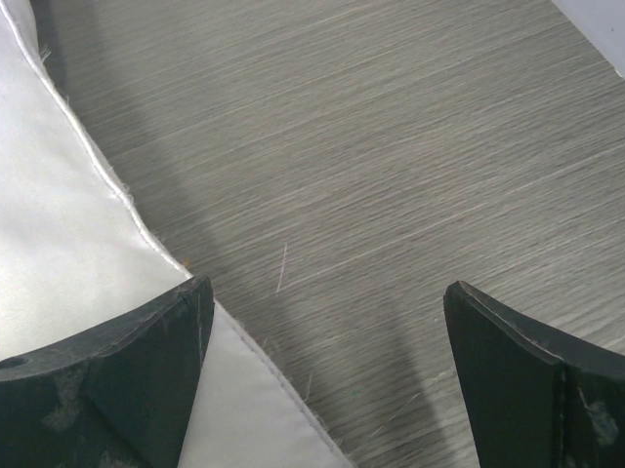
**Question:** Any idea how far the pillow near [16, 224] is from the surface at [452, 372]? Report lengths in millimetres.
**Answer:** 226

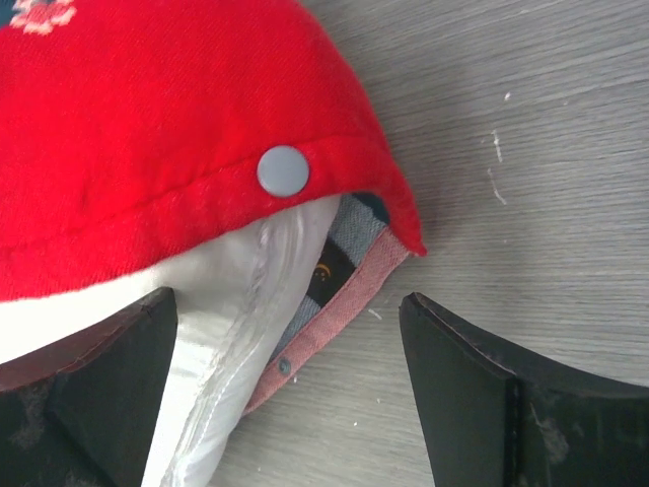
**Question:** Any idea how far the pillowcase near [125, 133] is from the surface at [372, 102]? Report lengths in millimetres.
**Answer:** 180

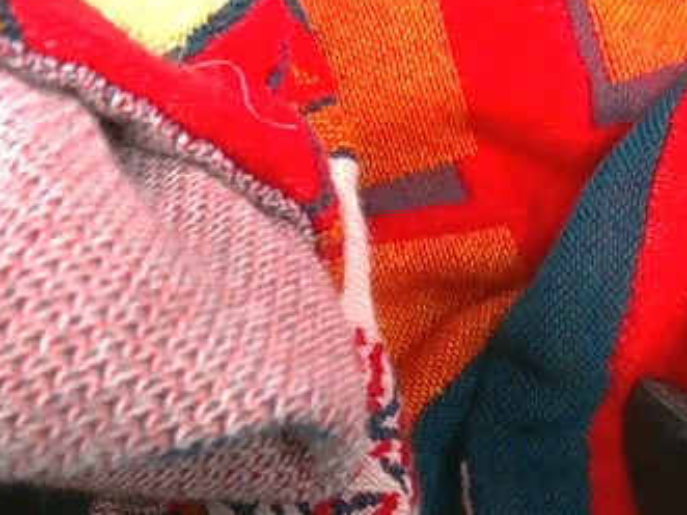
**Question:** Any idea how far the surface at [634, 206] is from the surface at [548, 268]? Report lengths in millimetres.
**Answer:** 15

